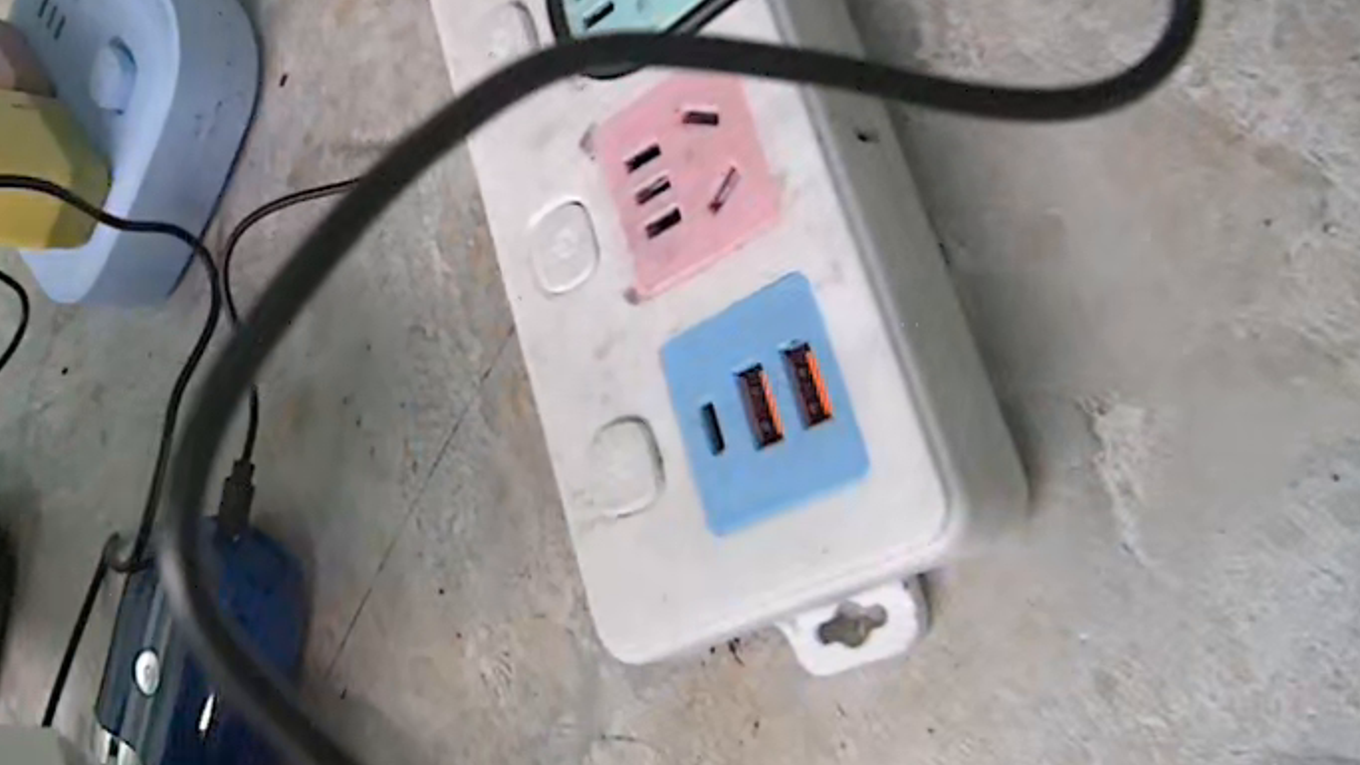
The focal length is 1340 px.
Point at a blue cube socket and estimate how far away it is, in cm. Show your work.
Location: (749, 373)
Edge pixels: (677, 432), (844, 376)
Span in pixels = √((844 - 677)² + (432 - 376)²) = 176 px
Real span ≈ 3.1 cm
Depth = focal length · real span / span in pixels = 1340 · 3.1 / 176 = 23.6 cm
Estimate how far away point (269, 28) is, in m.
0.375
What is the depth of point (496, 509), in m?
0.304
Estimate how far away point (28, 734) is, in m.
0.247
